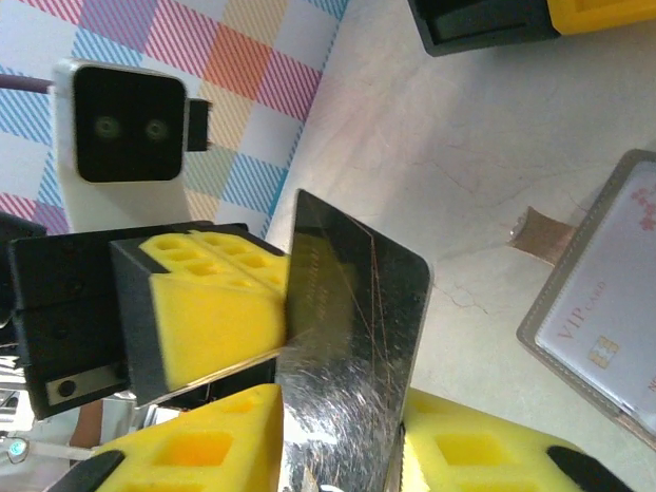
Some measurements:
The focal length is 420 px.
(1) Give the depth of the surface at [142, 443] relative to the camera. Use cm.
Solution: About 6.6 cm from the camera.
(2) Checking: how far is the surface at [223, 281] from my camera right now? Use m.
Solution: It's roughly 0.118 m from the lens.
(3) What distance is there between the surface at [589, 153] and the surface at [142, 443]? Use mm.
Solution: Roughly 231 mm.
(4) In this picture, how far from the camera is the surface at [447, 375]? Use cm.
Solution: The depth is 25.5 cm.
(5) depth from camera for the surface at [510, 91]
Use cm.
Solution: That's 27.1 cm.
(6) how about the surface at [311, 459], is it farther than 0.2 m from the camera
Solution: No
